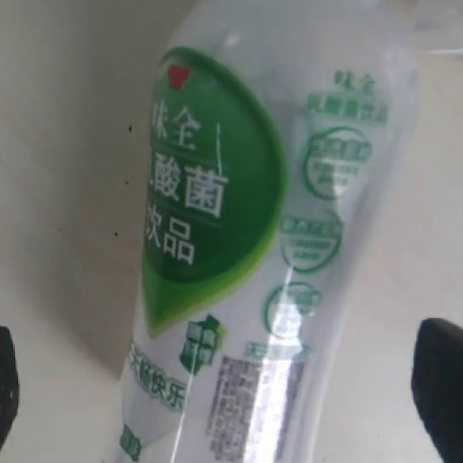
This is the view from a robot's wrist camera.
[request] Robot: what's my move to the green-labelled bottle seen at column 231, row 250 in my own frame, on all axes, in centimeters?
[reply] right by 0.3 centimeters, up by 3.0 centimeters, back by 0.2 centimeters
